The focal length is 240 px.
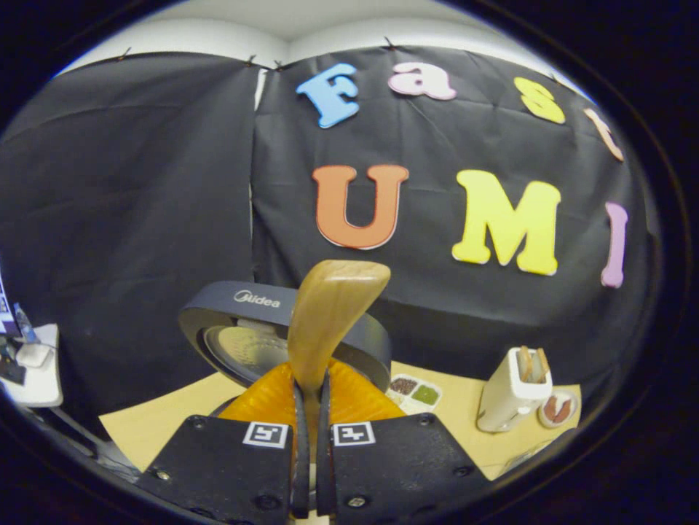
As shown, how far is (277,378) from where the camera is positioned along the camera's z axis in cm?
10.8

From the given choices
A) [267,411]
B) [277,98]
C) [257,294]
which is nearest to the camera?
[267,411]

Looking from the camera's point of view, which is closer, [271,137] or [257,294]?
[257,294]

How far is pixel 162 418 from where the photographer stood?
0.28 m

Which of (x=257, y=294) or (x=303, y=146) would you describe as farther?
(x=303, y=146)

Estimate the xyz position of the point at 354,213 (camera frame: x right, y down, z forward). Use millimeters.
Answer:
(19, -179, 744)

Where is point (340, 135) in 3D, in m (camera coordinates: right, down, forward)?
(-0.011, -0.507, 0.715)

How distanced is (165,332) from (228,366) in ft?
2.81

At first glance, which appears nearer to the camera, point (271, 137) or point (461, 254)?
point (461, 254)

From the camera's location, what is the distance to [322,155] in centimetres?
74.0

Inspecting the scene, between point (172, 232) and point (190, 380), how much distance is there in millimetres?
872

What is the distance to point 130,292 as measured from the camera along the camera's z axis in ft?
2.03

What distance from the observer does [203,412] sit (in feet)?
1.18

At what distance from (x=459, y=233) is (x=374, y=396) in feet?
2.19

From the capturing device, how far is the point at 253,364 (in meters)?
0.27

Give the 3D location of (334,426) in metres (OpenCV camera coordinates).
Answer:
(-0.002, 0.065, 0.063)

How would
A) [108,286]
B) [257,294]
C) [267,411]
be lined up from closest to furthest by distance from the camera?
[267,411] < [257,294] < [108,286]

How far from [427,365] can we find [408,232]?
511mm

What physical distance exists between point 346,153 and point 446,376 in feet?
2.83

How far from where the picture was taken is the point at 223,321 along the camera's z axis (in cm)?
15.5

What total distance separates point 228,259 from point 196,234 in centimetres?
16.4

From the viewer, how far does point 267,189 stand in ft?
2.63

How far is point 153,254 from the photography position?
700 mm
